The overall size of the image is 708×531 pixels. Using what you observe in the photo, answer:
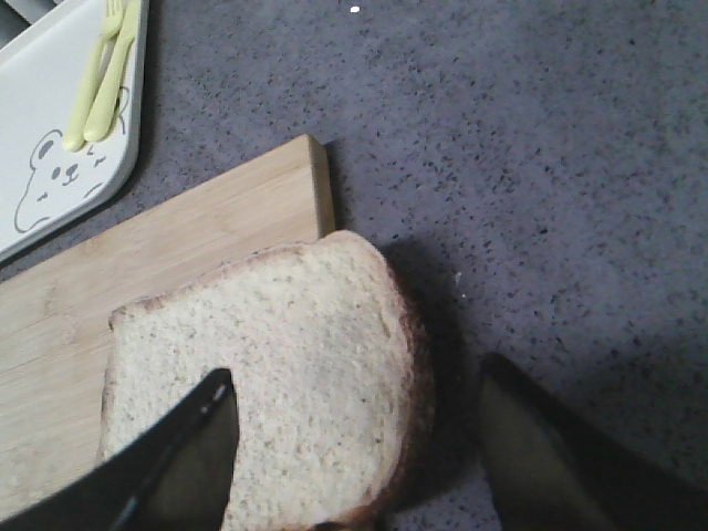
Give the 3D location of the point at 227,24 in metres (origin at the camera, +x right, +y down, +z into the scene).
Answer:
(-0.089, -0.156, 0.371)

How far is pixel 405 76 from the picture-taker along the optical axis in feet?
0.88

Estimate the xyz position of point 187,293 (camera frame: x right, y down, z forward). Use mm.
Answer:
(-72, 17, 230)

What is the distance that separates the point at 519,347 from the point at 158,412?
138 mm

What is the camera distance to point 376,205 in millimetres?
244

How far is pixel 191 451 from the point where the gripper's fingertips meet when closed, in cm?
4.0

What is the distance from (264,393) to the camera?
0.623 ft

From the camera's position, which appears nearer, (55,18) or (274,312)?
(274,312)

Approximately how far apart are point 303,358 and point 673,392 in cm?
11.5

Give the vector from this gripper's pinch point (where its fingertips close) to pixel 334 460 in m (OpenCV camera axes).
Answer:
(-0.008, 0.032, 0.050)

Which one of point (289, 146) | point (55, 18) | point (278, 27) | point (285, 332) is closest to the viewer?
point (285, 332)

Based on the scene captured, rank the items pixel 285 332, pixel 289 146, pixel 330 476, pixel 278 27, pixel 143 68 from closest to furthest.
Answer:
pixel 330 476
pixel 285 332
pixel 289 146
pixel 278 27
pixel 143 68

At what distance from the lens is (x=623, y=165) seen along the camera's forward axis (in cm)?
19.6

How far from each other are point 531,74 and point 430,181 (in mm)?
62

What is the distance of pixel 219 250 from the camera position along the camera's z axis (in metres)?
0.26

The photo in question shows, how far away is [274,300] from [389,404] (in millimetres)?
63

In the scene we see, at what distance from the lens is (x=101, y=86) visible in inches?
15.79

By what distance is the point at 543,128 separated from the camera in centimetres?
21.8

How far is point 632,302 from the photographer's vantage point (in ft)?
0.58

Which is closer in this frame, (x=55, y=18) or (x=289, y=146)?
(x=289, y=146)

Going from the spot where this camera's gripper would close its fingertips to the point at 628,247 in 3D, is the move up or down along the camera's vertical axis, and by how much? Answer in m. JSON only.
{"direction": "up", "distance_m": 0.034}

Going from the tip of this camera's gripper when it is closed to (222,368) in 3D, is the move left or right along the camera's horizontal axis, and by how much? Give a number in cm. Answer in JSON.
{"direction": "left", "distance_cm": 2.9}

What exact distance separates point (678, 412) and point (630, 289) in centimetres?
4.0

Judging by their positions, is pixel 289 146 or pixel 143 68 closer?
pixel 289 146

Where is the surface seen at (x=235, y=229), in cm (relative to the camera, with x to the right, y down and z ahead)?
(-5.9, -1.2, 25.9)

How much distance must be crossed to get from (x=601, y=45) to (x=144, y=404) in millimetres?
233

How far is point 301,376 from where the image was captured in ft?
0.61
